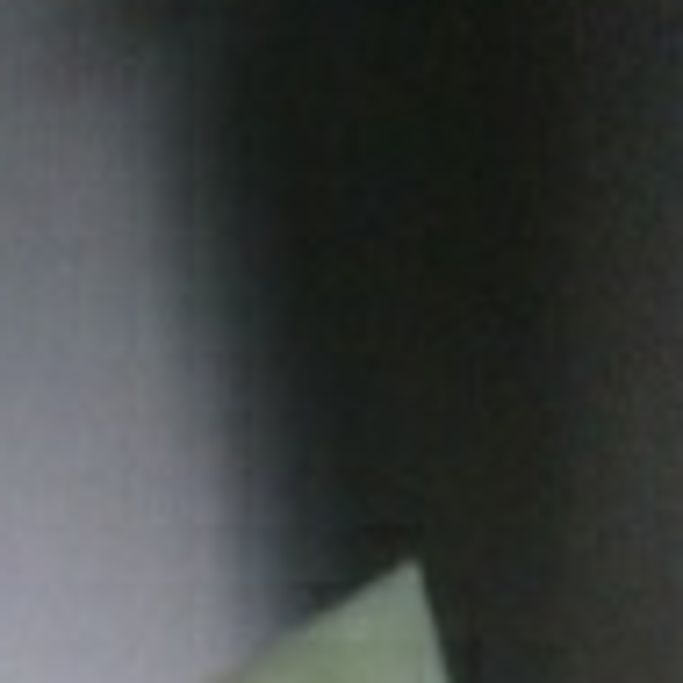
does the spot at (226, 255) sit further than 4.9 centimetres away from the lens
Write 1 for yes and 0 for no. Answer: 1
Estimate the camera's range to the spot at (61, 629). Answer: Around 11.3 centimetres
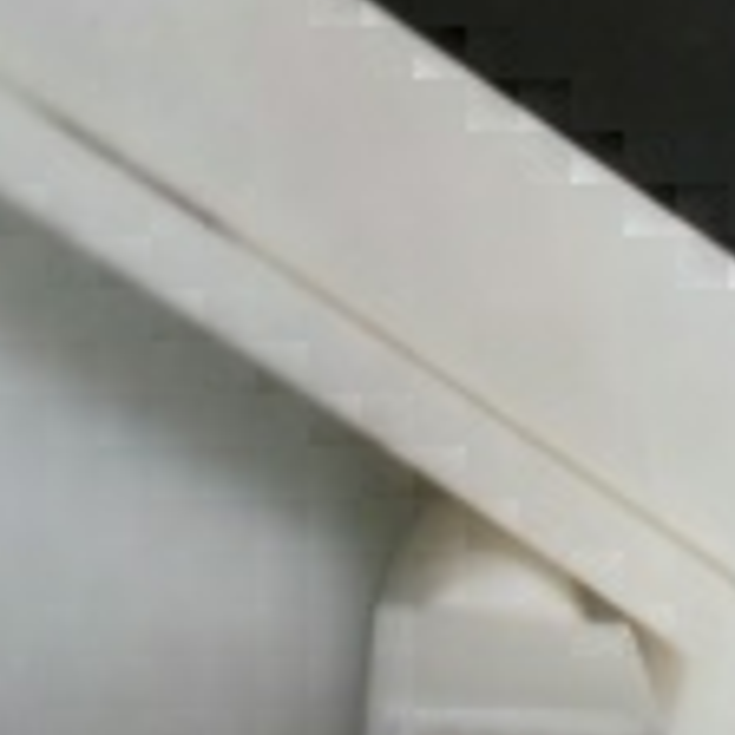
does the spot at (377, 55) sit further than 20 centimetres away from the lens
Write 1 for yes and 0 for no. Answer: 0
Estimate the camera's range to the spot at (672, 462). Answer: Around 12.3 centimetres
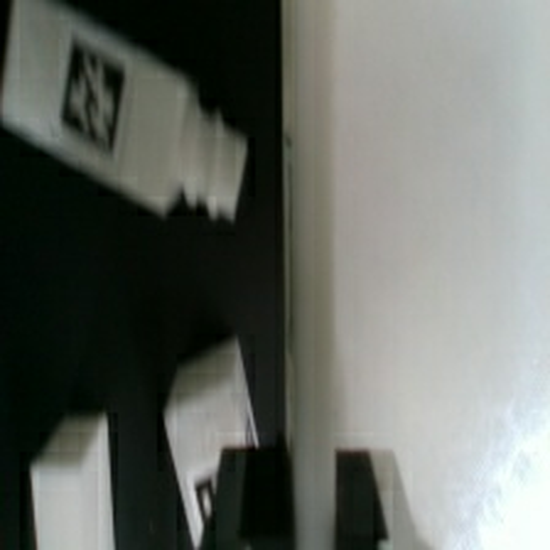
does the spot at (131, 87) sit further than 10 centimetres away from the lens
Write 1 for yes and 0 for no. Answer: 1
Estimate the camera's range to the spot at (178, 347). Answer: Around 18.9 centimetres
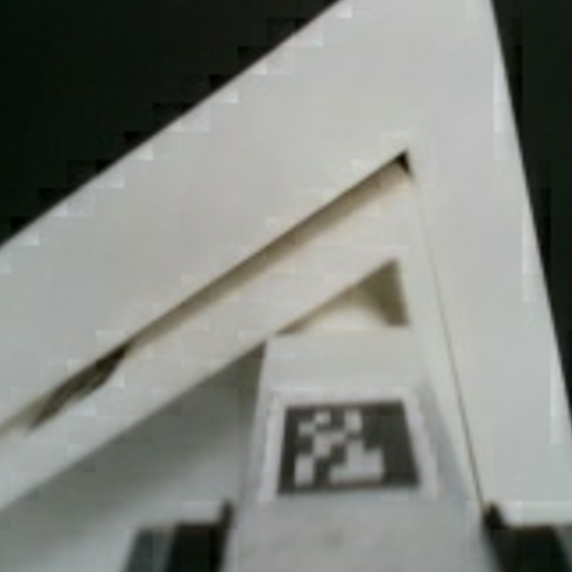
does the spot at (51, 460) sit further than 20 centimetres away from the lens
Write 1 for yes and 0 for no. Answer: 0
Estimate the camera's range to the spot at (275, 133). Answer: Around 11.2 centimetres
